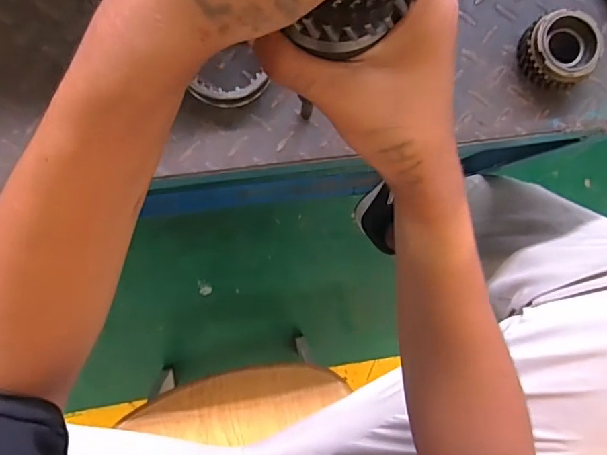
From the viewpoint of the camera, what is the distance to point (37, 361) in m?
0.27

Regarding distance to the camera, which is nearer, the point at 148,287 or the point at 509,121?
the point at 509,121

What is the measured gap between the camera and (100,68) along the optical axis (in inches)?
6.74

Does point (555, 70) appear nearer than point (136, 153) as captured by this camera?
No

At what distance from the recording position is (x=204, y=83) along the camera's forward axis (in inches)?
15.57

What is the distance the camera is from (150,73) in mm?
172

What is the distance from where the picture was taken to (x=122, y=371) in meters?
1.06

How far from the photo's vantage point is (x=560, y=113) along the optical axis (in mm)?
447

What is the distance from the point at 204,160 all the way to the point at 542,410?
0.37 m

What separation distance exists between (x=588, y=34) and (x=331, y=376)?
0.51 m

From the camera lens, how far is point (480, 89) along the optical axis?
1.444 ft

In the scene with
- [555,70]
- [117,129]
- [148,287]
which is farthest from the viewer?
[148,287]

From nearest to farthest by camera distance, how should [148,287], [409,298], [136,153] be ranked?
[136,153] → [409,298] → [148,287]

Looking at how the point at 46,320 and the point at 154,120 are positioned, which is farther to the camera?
the point at 46,320

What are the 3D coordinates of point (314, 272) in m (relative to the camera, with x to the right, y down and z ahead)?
(0.027, 0.105, 1.147)

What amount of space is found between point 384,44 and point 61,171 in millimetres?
155

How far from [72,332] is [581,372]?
397 mm

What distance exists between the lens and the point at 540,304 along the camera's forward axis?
0.48 m

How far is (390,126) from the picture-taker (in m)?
0.25

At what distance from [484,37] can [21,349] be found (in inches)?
17.13

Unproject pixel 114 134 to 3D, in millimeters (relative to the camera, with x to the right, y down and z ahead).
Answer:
(-73, -36, 190)

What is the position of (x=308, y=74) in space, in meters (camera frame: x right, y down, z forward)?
(0.002, -0.072, 0.230)

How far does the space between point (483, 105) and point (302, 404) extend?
0.45 metres
